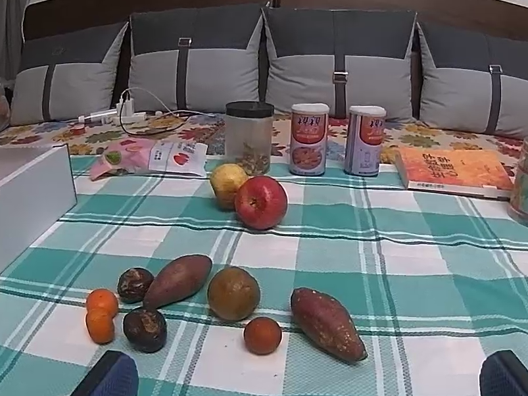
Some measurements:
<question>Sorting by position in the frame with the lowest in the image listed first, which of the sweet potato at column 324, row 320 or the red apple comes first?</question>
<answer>The sweet potato</answer>
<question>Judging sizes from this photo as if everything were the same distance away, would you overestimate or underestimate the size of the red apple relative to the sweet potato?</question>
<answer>Underestimate</answer>
